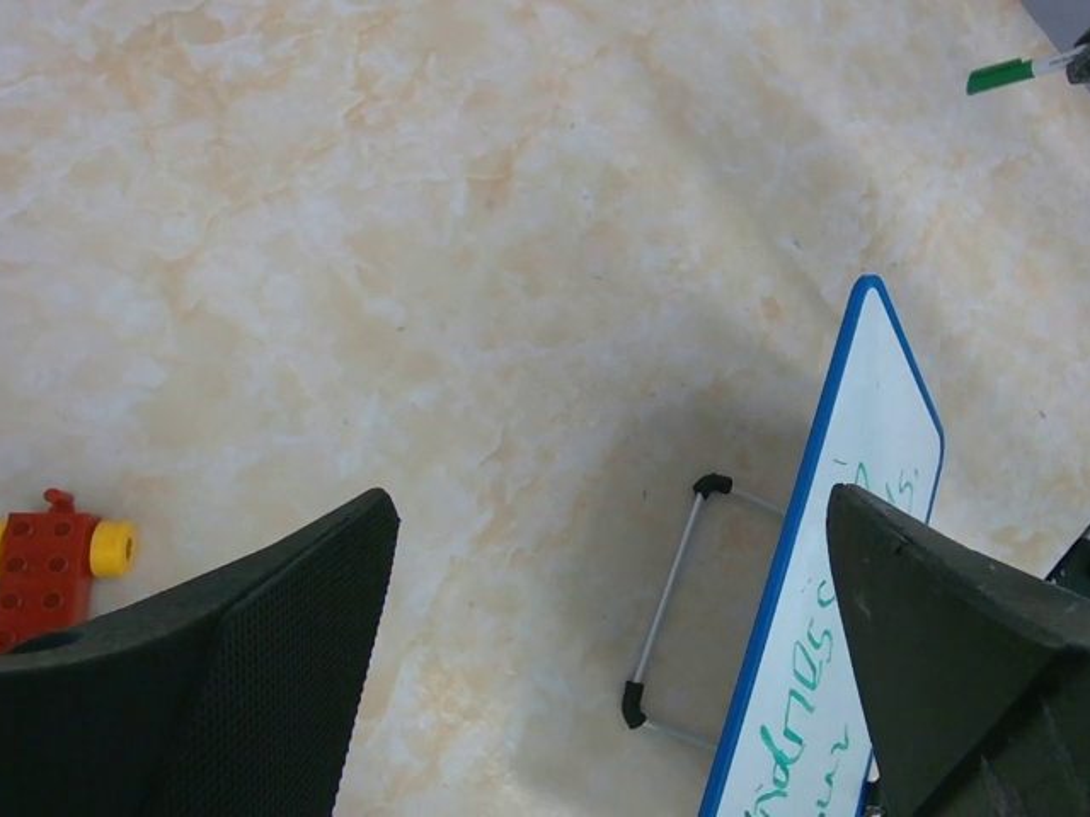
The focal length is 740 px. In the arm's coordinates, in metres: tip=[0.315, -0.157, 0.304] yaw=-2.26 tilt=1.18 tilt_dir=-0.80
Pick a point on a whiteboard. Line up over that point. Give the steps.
Whiteboard: at (792, 761)
Where the gripper would land: (477, 586)
Offset right in the picture ≈ 0.132 m
Offset up in the picture ≈ -0.080 m
Picture right, in the arm's axes = (cos(yaw), sin(yaw)) = (cos(-2.26), sin(-2.26)) = (-0.636, -0.772)
Picture up, in the arm's axes = (-sin(yaw), cos(yaw)) = (0.772, -0.636)
Move = offset right · picture right + offset up · picture up = 0.132 · (-0.636, -0.772) + (-0.080) · (0.772, -0.636) = (-0.146, -0.051) m
Goal = tip + move = (0.315, -0.157) + (-0.146, -0.051) = (0.169, -0.208) m
Length of the move = √((-0.146)² + (-0.051)²) = 0.155 m
Lined up to begin with (within 0.02 m)? 0.155 ≥ 0.02, so no
